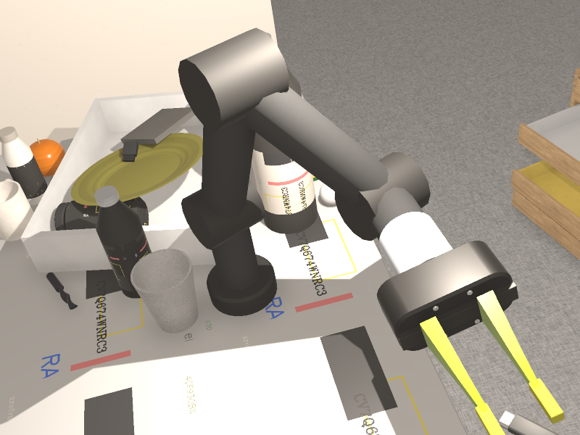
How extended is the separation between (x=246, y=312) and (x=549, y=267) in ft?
4.488

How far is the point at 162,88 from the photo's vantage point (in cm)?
165.7

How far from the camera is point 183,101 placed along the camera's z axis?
4.261ft

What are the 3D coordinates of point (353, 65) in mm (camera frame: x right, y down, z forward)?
(290, -695, 3101)

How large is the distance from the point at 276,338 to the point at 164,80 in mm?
934

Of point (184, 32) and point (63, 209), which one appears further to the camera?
point (184, 32)

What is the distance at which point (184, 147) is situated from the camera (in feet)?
3.774

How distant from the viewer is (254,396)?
84.0cm

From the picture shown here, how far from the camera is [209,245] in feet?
2.830

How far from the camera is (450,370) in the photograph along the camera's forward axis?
59.2 centimetres

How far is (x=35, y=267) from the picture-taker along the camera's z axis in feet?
3.539

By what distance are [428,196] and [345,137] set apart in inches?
5.04

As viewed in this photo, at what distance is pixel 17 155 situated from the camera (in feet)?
3.754

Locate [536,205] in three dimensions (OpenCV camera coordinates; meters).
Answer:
(0.757, -0.037, 2.085)

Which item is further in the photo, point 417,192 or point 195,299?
point 195,299

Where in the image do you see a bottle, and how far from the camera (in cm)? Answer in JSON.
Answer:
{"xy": [22, 165], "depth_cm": 115.6}

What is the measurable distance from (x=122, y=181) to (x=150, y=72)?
23.08 inches

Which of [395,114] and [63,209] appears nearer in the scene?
[63,209]

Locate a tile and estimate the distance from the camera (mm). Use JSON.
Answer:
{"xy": [159, 125], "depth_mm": 1213}
